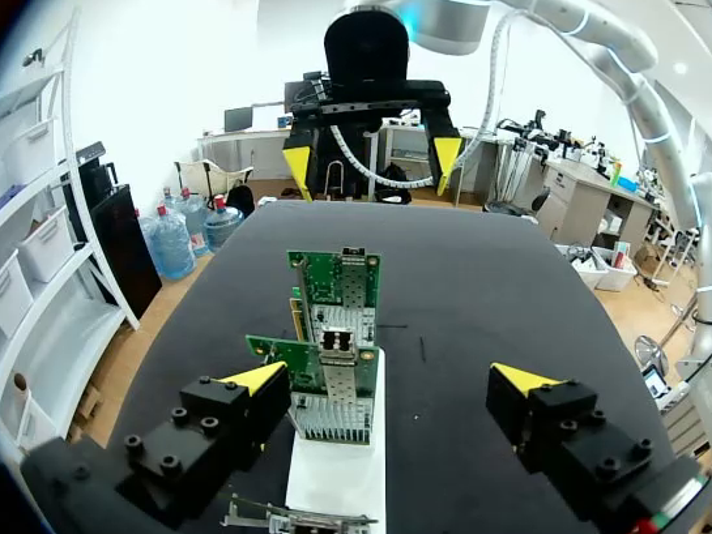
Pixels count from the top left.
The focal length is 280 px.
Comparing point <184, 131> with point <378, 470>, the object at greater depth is point <184, 131>.
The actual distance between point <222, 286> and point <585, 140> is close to one hundred thirty inches.
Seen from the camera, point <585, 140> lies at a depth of seventy-five inches.
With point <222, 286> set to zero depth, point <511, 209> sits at forty-seven inches.
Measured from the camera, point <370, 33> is six inches away.
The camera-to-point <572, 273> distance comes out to sixteen inches.
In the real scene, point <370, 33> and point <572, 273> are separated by twenty-one inches, point to point.
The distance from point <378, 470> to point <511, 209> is seventy-one inches.
